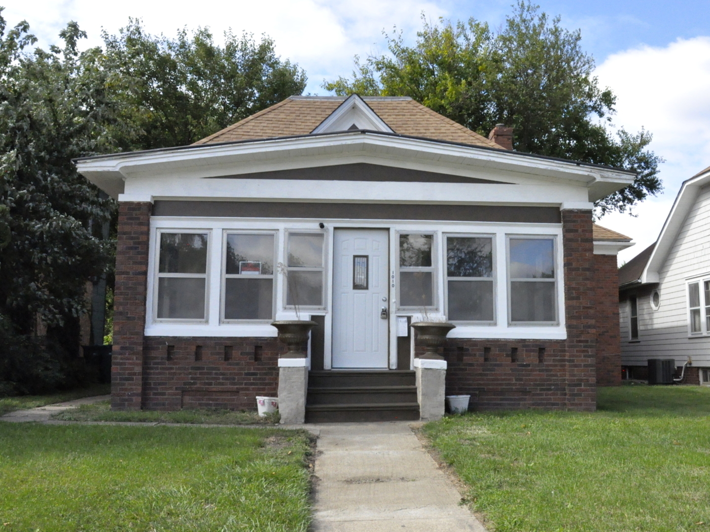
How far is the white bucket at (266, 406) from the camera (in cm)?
966.4
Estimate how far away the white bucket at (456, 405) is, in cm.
1006.2
